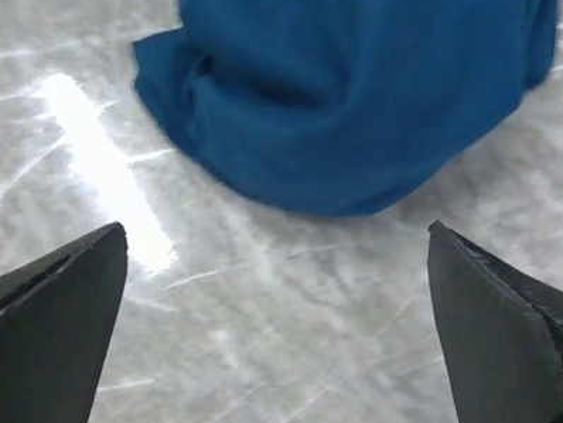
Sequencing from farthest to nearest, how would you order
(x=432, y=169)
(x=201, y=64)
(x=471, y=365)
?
(x=201, y=64), (x=432, y=169), (x=471, y=365)

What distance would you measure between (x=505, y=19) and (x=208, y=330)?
21.7 cm

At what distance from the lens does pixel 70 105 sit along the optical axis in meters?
0.338

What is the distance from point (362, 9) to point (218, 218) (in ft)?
0.519

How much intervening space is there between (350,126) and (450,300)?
0.089 m

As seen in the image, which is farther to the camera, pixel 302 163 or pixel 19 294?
pixel 302 163

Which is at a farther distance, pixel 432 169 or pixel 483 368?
pixel 432 169

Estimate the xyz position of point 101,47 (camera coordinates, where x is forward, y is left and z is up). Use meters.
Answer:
(0.340, 0.112, 0.102)

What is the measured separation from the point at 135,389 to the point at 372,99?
0.213 meters

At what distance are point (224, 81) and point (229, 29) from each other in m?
0.026

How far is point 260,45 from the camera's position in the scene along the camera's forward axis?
0.758 feet

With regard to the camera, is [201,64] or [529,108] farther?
[529,108]

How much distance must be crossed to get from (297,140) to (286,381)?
6.03 inches

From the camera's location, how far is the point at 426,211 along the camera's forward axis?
0.309m

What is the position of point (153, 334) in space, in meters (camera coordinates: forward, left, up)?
(0.317, 0.071, -0.068)

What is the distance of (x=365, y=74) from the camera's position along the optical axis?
0.634ft

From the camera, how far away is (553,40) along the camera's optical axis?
0.299 meters

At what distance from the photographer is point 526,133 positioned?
308 mm

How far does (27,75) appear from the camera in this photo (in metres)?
0.343

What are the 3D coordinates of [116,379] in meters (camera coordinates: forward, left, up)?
(0.316, 0.091, -0.092)

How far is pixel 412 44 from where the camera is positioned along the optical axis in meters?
0.204

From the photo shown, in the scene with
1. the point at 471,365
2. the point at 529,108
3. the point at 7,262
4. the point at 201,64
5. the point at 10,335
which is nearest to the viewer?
the point at 10,335

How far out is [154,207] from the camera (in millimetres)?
325
